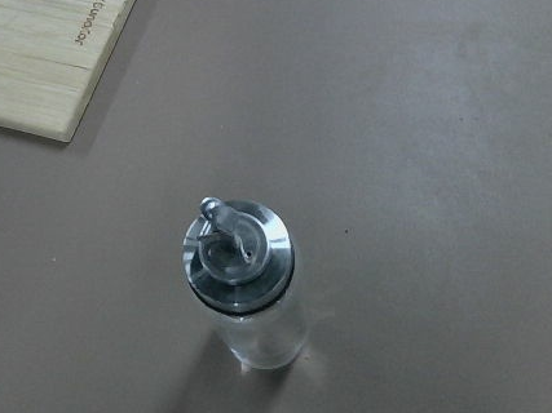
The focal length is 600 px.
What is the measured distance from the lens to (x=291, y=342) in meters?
0.388

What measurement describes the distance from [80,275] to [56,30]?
0.730 feet

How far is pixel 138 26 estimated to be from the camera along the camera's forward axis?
52.4cm

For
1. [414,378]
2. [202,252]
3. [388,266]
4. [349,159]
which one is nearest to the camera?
[202,252]

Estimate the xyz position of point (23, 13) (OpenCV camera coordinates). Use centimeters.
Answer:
(-22.7, -17.4, 51.7)

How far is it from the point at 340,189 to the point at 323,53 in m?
0.124

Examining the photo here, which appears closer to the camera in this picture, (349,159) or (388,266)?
(388,266)

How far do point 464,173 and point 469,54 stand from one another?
0.107 meters

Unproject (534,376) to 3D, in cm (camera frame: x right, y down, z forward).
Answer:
(16.6, 10.9, 40.4)

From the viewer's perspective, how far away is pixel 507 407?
1.306 ft

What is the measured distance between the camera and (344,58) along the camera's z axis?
1.636 feet

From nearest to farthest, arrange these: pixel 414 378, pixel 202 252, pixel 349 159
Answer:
1. pixel 202 252
2. pixel 414 378
3. pixel 349 159

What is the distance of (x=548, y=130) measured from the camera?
0.465 meters

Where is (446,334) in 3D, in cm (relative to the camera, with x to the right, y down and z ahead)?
(11.4, 8.6, 41.6)

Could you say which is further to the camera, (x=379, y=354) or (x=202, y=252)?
(x=379, y=354)

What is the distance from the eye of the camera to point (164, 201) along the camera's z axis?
1.512ft

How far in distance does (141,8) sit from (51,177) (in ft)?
0.585

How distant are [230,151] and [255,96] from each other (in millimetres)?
54

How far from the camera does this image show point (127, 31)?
1.714 ft

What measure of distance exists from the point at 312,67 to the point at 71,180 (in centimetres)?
21.8

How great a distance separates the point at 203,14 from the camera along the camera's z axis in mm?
524

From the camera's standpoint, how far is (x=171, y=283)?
0.437 meters

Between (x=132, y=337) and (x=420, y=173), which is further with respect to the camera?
(x=420, y=173)
